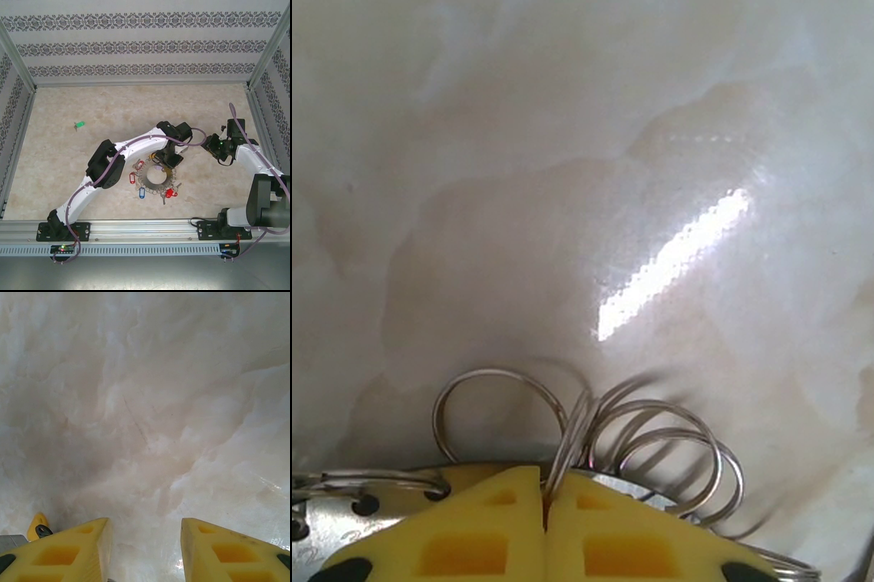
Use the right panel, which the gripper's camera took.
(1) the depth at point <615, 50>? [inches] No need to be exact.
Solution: Maybe 3 in.
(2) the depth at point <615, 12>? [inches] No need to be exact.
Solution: Maybe 3 in.
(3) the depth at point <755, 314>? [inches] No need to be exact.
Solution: Maybe 4 in.
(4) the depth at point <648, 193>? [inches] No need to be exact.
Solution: Maybe 3 in.
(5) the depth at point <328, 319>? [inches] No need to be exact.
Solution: Maybe 3 in.
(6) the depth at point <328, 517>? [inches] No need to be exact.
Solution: Maybe 3 in.
